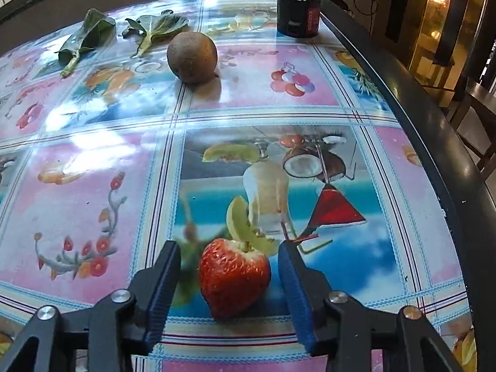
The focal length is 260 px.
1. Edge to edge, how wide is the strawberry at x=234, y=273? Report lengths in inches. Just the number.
1.2
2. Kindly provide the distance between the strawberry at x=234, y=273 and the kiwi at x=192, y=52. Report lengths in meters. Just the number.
0.184
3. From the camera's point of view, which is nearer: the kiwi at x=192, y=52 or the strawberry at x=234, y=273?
strawberry
